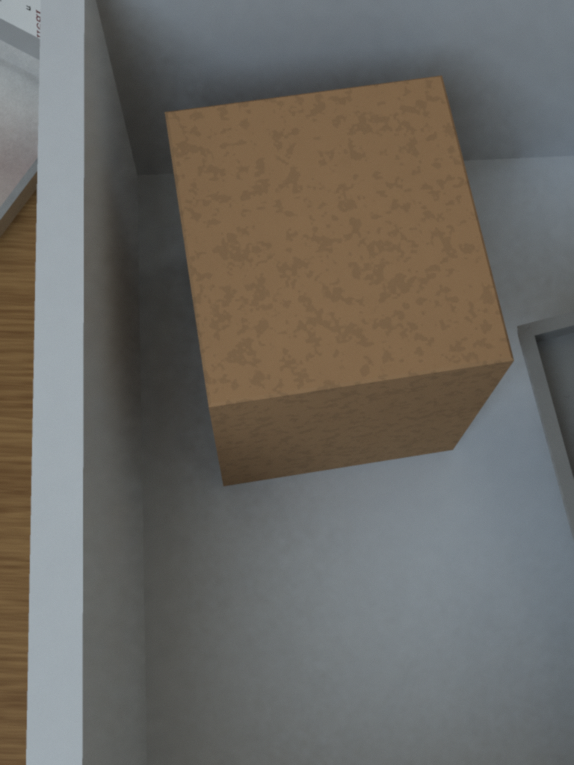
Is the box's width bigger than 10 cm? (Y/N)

N

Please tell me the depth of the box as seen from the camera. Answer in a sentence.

The box sits 26.9 cm from the camera.

